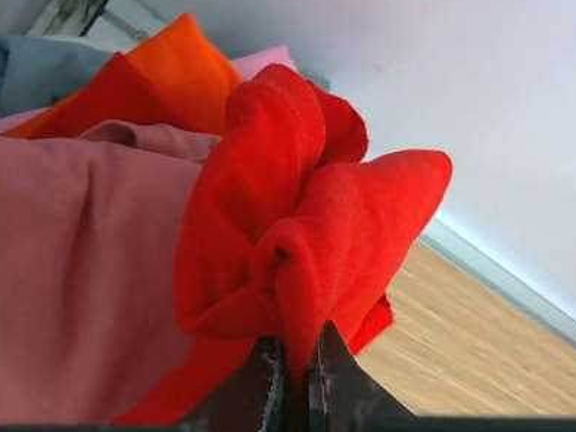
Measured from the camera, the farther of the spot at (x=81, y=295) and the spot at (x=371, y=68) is the spot at (x=371, y=68).
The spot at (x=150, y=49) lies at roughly 13.2 in from the camera.
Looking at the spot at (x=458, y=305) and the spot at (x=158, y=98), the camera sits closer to the spot at (x=158, y=98).
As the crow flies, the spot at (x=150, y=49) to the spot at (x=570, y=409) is 23.8 in.
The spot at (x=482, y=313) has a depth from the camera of 23.8 in.
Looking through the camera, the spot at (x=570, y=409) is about 25.4 in away.
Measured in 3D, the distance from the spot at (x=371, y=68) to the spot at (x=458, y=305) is 11.0 in.
